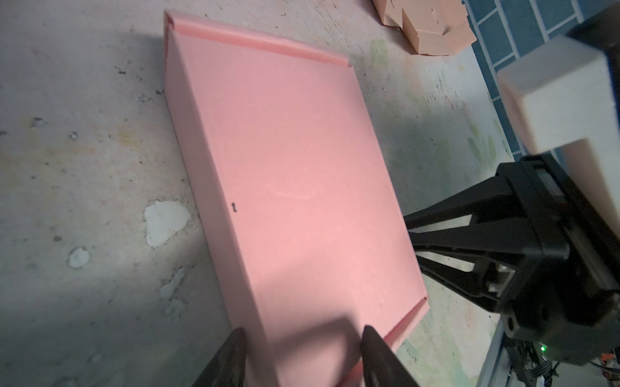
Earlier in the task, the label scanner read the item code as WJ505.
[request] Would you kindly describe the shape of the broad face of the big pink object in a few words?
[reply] Flat and rectangular
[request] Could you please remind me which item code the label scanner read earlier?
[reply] Item code WJ505
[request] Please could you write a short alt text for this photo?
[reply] Robot gripper beside a pink box
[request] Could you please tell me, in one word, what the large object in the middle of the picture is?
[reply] Box
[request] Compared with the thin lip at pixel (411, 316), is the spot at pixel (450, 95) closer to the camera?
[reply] No.
